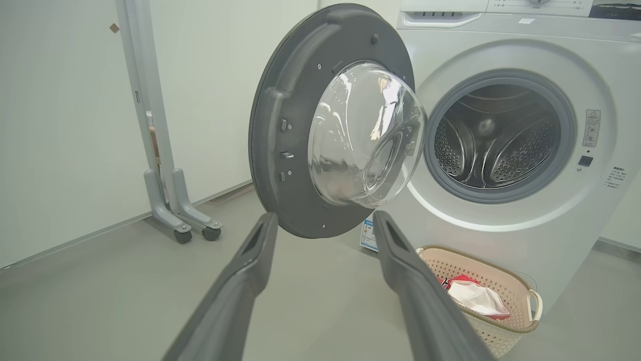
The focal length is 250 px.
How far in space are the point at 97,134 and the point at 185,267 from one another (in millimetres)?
492

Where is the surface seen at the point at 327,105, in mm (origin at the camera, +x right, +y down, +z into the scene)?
(8, -137, 384)

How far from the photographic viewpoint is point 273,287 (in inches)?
27.16

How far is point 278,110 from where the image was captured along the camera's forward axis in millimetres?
339

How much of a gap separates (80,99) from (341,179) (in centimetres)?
81.5

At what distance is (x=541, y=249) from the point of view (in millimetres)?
593

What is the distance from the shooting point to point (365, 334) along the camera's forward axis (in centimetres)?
59.1

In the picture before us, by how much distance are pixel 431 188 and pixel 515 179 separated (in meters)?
0.20

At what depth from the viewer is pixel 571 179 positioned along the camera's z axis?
20.87 inches

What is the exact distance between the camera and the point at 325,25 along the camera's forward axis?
0.36m

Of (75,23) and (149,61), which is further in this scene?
(149,61)

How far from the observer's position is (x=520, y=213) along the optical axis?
60.4cm

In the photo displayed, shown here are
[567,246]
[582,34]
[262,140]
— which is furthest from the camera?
[567,246]

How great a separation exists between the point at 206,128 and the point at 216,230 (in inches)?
15.63

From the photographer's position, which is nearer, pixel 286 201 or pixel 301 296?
pixel 286 201

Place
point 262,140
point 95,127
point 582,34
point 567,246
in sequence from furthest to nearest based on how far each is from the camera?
point 95,127 → point 567,246 → point 582,34 → point 262,140

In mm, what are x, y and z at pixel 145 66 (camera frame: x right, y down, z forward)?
(-566, -403, 755)

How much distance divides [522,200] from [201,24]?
1.11m

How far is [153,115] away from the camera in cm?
80.4

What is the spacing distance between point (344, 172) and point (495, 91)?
47.0cm

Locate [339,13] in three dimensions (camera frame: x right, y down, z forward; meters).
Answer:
(0.024, -0.267, 0.358)

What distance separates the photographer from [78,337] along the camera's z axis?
0.49m

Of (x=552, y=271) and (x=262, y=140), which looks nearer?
(x=262, y=140)
